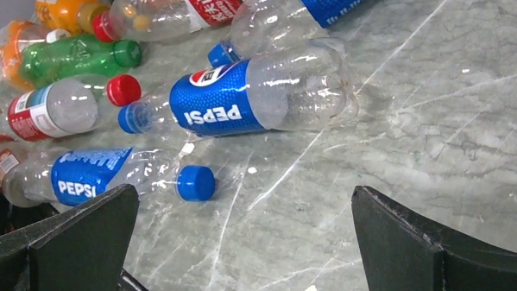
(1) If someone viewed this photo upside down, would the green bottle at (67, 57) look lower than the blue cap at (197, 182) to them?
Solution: Yes
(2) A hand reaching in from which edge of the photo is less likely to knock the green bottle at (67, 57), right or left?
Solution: Right
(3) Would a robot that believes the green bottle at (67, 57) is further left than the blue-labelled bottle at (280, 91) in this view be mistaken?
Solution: No
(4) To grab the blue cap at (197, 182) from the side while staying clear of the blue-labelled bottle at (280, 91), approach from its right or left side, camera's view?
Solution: Left
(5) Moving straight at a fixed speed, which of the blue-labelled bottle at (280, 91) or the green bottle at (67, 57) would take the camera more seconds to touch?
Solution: The green bottle
